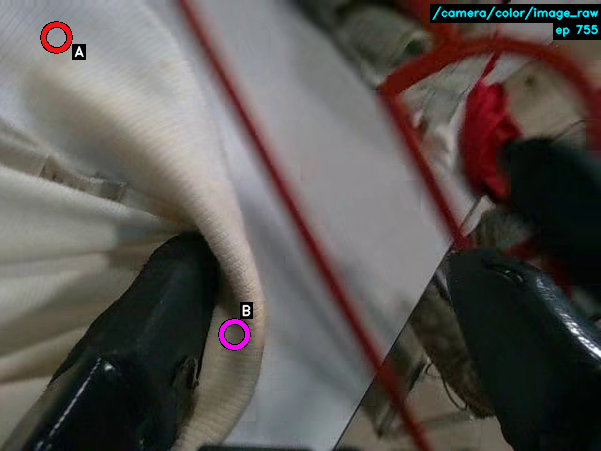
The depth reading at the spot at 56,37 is 0.083 metres.
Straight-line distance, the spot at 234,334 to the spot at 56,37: 0.077 metres.
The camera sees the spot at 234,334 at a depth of 0.086 metres.
